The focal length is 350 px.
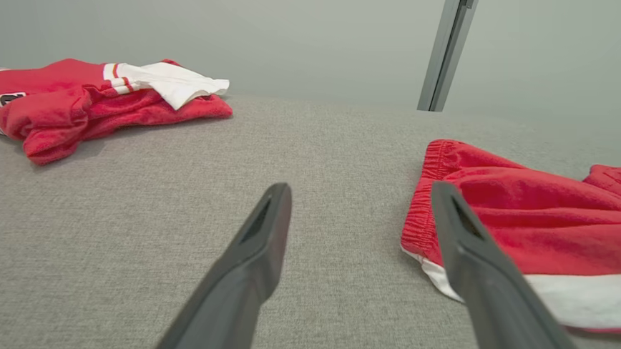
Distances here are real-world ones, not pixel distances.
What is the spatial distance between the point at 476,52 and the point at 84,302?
2.487 ft

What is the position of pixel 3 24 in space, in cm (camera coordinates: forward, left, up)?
(69.4, 55.0, 27.0)

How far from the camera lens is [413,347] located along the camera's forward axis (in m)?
0.184

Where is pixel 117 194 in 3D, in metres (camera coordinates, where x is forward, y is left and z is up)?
(0.272, 0.134, -0.014)

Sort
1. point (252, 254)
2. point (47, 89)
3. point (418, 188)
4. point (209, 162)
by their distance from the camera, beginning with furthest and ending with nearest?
1. point (47, 89)
2. point (209, 162)
3. point (418, 188)
4. point (252, 254)

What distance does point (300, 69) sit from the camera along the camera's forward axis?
72.6cm

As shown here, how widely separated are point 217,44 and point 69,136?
467 mm

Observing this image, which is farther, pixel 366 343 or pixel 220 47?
pixel 220 47

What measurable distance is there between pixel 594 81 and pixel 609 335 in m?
0.777

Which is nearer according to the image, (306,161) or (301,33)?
(306,161)

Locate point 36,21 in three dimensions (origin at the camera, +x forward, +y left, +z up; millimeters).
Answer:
(690, 489, 276)

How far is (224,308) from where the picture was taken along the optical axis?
0.070m

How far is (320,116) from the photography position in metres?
0.419

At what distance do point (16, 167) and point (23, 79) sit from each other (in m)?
0.121

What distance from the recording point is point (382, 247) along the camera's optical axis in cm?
23.6

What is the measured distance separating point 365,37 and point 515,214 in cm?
56.4

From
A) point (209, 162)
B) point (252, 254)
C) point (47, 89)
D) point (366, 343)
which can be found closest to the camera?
point (252, 254)

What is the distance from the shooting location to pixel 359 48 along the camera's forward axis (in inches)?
27.41

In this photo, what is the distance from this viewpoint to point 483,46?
68.8 cm

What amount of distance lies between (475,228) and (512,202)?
157 mm

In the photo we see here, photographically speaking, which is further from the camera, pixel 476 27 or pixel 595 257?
pixel 476 27

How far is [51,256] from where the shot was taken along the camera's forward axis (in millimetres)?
226

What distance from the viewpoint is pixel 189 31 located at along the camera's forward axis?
0.691 meters
